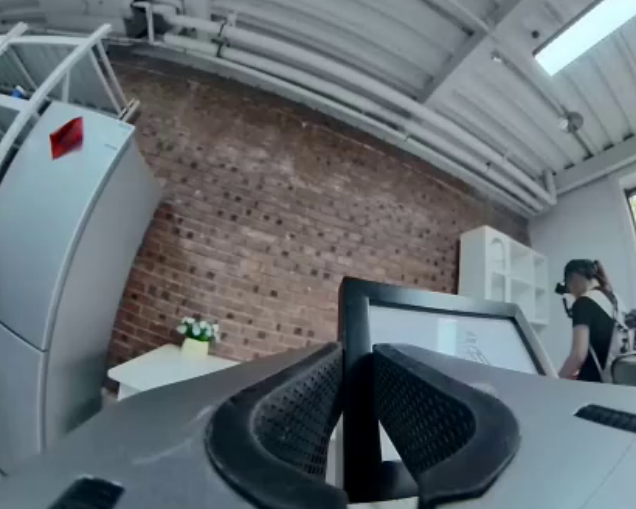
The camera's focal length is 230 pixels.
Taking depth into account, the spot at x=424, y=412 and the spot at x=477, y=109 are 2.212 meters apart.
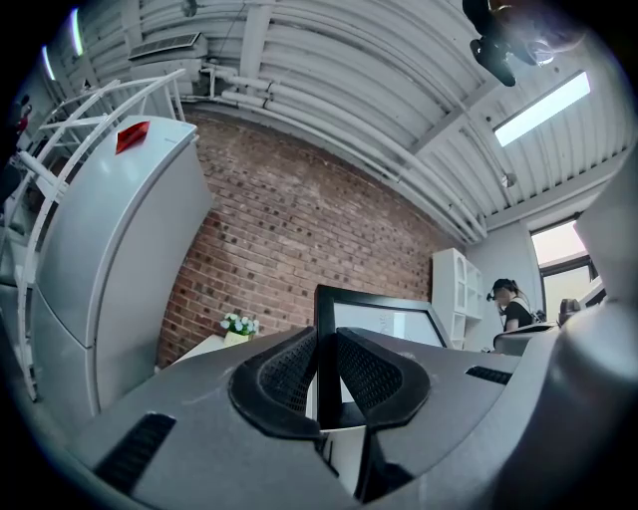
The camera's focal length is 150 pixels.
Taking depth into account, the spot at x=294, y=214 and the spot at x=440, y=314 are 1.584 meters apart.
